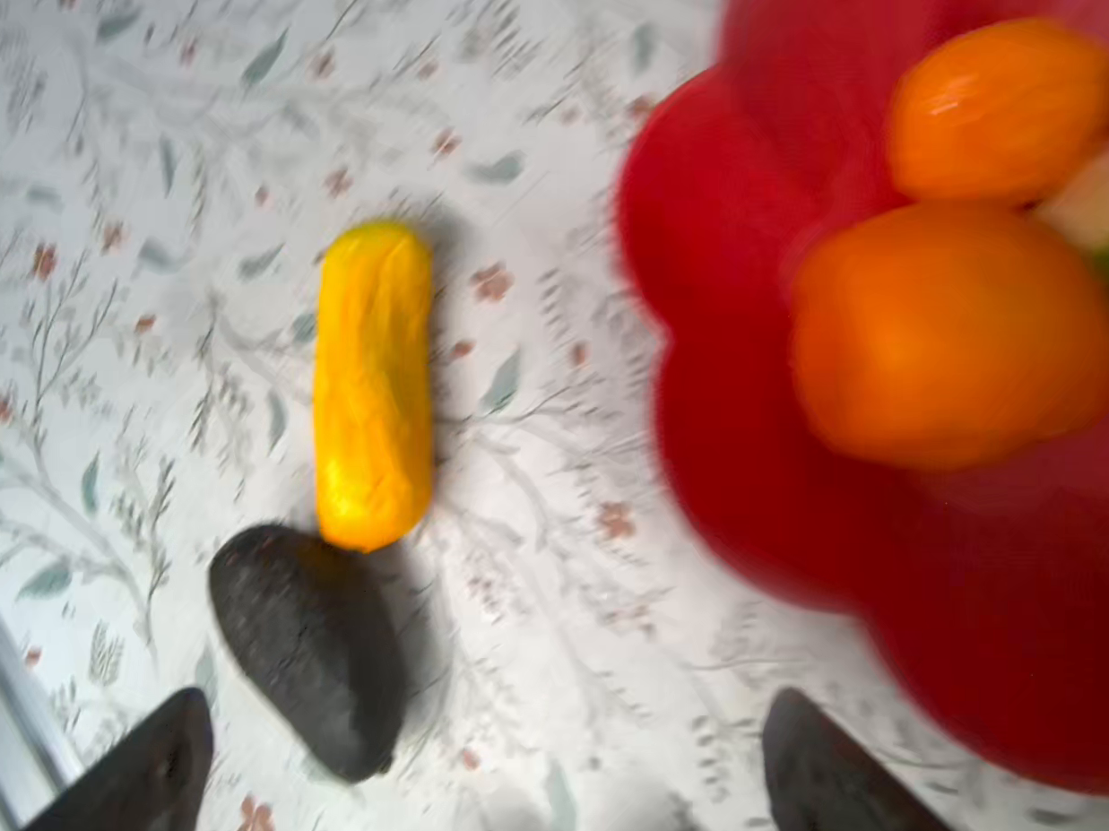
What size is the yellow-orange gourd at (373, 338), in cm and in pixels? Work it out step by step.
Physical size ≈ 11.5 cm
Edge pixels: (373, 222), (373, 549)
Apparent size = 549 - 222 = 327 px
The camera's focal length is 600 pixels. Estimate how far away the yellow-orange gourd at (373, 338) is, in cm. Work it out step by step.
Distance from the camera = focal length * physical size / apparent size = 600 * 11.5 / 327 = 21.1 cm
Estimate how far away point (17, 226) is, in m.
0.341
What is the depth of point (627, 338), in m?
0.240
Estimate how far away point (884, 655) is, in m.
0.157
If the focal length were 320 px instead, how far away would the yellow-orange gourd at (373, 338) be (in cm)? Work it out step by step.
Distance from the camera = focal length * physical size / apparent size = 320 * 11.5 / 327 = 11.3 cm
